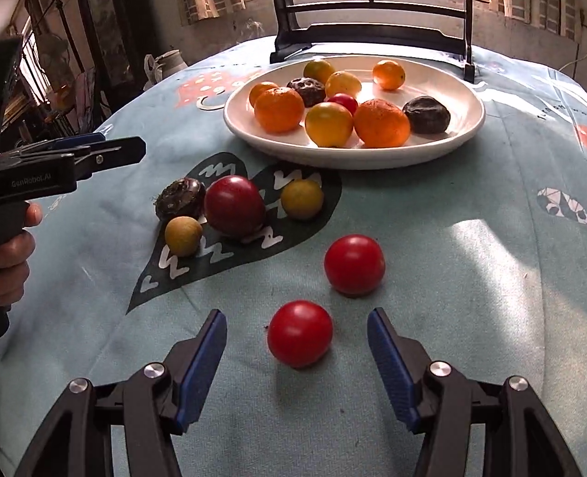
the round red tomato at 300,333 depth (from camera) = 11 cm
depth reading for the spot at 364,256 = 13 cm
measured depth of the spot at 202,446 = 10 cm
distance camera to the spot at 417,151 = 16 cm
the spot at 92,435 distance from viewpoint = 5 cm
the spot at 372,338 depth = 11 cm
